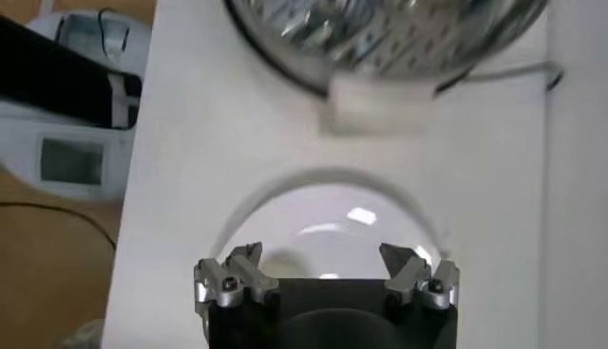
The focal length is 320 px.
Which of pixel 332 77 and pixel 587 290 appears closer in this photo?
pixel 332 77

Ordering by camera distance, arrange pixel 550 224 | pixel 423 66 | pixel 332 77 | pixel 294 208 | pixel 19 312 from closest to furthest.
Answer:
pixel 332 77, pixel 423 66, pixel 294 208, pixel 550 224, pixel 19 312

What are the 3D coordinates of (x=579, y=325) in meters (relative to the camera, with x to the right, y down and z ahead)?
(0.373, 0.203, 0.430)

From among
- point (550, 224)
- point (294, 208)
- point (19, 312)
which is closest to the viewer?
point (294, 208)

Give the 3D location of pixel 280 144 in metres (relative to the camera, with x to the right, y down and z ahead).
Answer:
(-0.037, -0.046, 0.433)

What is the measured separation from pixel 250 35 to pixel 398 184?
280 millimetres

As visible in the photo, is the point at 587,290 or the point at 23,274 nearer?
the point at 587,290

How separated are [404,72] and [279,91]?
18.7 cm

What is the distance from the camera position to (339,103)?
24.9 cm

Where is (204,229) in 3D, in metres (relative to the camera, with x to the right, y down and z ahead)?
(-0.135, 0.067, 0.413)

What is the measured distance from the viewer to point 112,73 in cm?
89.6

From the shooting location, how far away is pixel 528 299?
450 mm

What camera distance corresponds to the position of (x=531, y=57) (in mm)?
482

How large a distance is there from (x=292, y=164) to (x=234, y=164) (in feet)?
0.256

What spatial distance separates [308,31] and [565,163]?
43.7 cm

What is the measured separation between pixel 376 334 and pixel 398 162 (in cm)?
35.1

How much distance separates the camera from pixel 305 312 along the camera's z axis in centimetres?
13.6

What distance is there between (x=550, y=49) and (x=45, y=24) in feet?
4.264

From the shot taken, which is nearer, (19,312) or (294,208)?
(294,208)

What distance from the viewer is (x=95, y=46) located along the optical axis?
3.192 feet

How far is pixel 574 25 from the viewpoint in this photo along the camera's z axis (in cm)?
46.9

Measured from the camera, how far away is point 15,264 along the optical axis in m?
1.123

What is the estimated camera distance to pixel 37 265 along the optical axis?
112.9 cm
